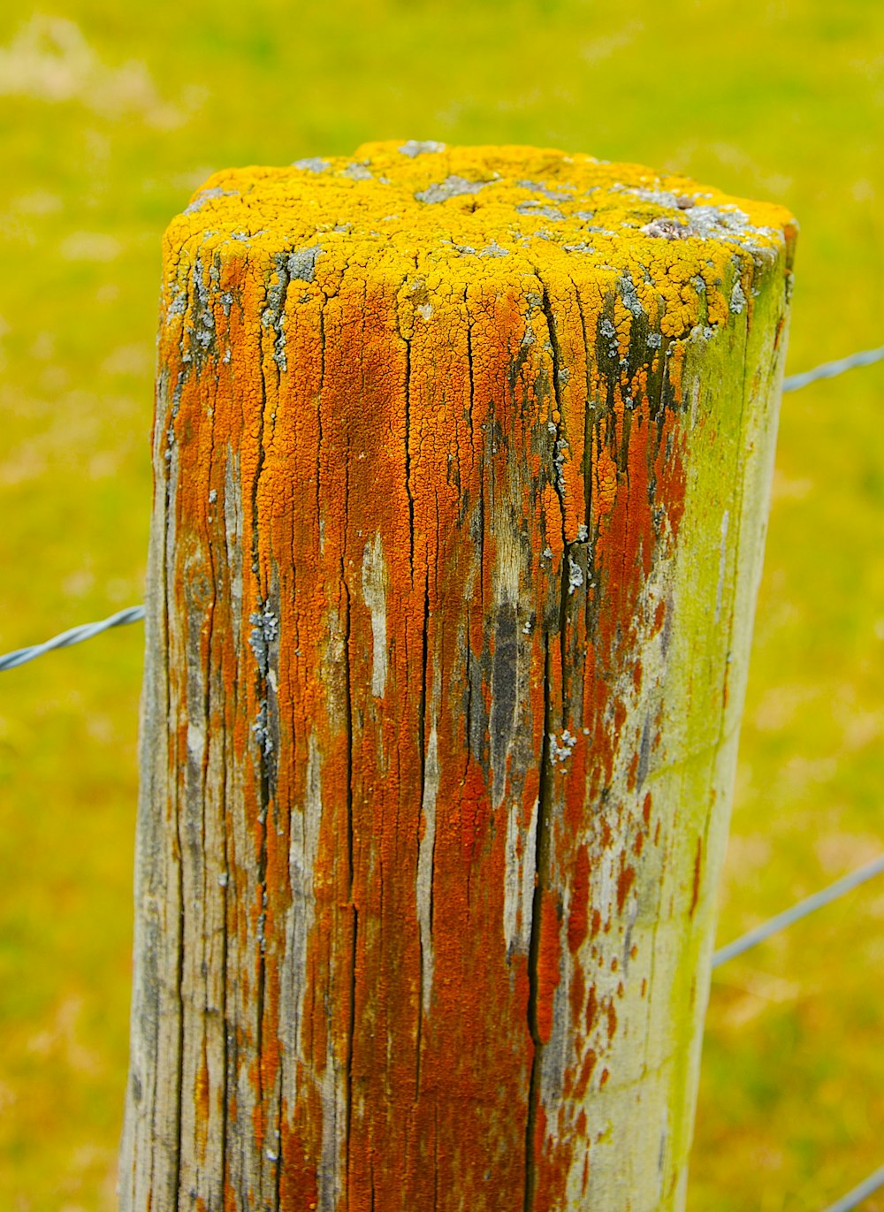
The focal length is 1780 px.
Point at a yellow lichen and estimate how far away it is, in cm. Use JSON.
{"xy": [499, 221], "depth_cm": 42.7}
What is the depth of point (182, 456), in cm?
41.7
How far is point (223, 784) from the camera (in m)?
0.427
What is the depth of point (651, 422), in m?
0.399
